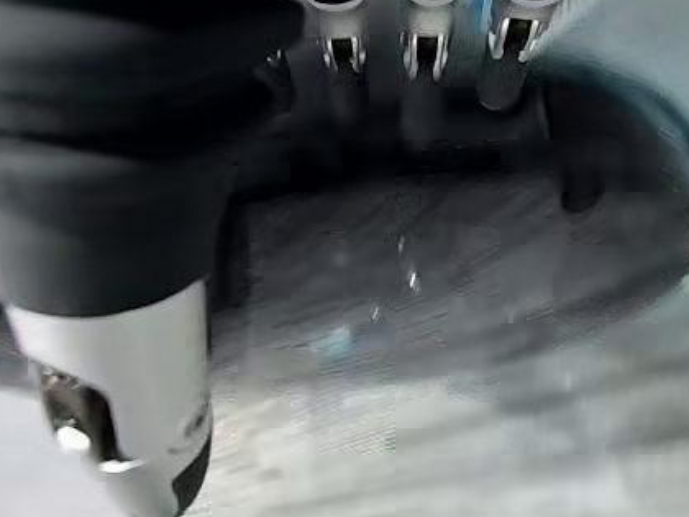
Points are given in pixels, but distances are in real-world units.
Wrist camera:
How far are the point at 594,458 and the point at 565,394 from each other? No need to be exact. Reply in plain English.
The estimated distance from the point at 565,394 to the point at 594,458 is 77 millimeters.
depth of the point at 565,394
No need to be exact. Reply in plain English.
The camera is separated from the point at 565,394 by 643 millimeters.
Find the real distance, not the image one, between the point at 379,514 and the point at 48,297. No need to be exact. Reply in plain English.
The point at 48,297 lies at a distance from the point at 379,514 of about 878 millimeters.
